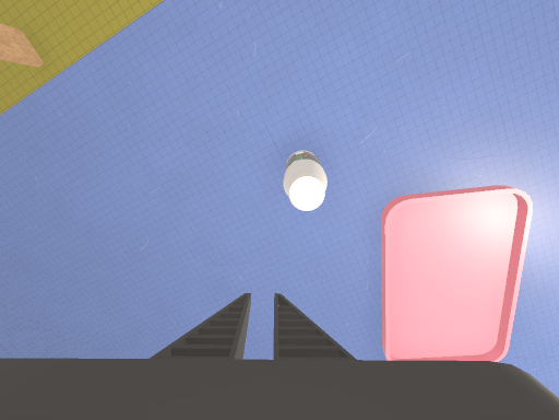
the bottle target offset from the gripper tips:
Right 3.1 centimetres, up 4.2 centimetres, forward 11.0 centimetres
lateral gap from the fingertips to the tray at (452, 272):
Right 26.0 centimetres
jaw alignment to the spot at (524, 76):
Right 29.0 centimetres, up 15.7 centimetres
the spot at (319, 321) from fingertips, gripper axes:
Right 7.5 centimetres, down 19.1 centimetres, forward 27.8 centimetres
lateral gap from the fingertips to the spot at (209, 126):
Left 8.0 centimetres
